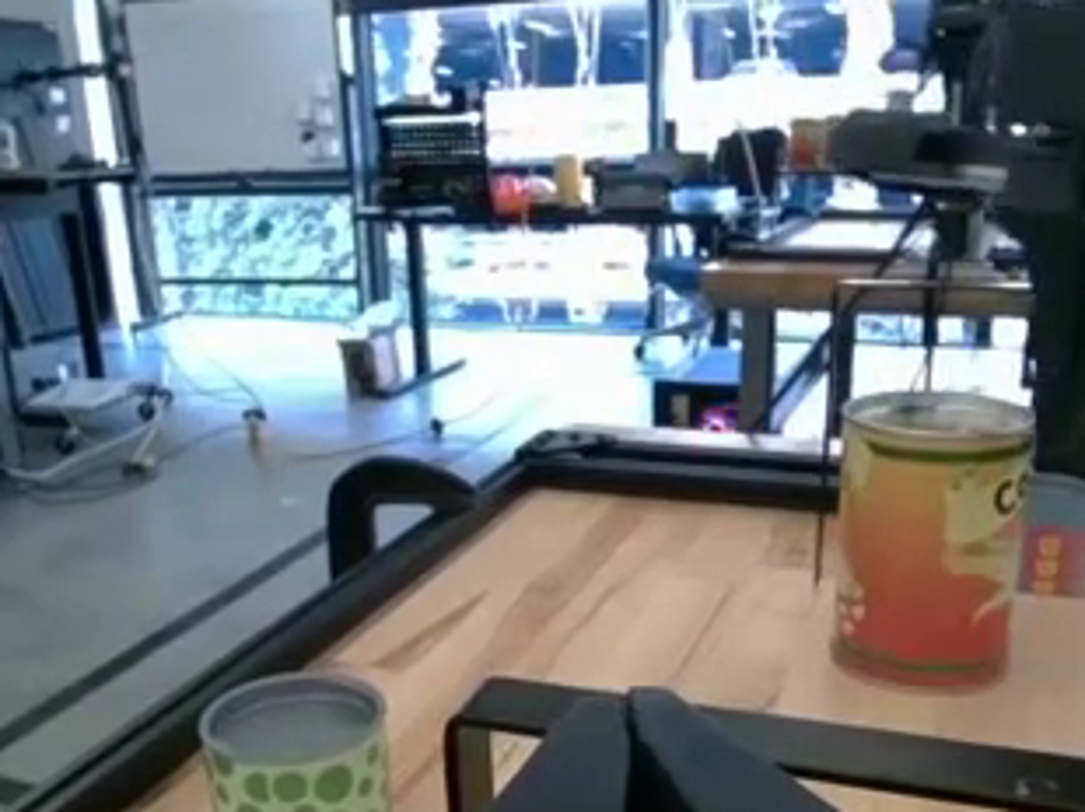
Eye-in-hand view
<question>For someone looking through this camera's viewfinder, is the lid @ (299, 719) on their left or right?</question>
<answer>Left.</answer>
<question>Would turning the camera right reduce the error in centring the lid?</question>
<answer>No.</answer>
